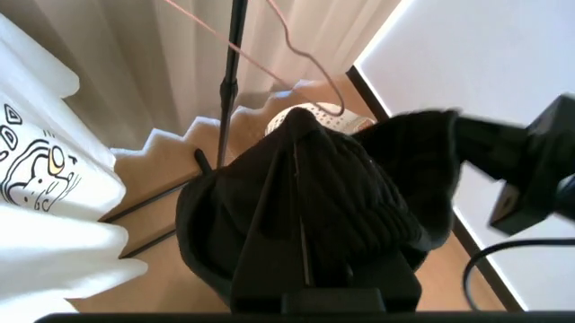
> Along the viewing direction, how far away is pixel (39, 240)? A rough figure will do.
19 in
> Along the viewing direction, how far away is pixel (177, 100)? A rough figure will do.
42 in
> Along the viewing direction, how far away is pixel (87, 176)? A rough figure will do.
24 in
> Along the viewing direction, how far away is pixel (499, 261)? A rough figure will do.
54 in
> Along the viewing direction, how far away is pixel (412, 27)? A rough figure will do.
49 in
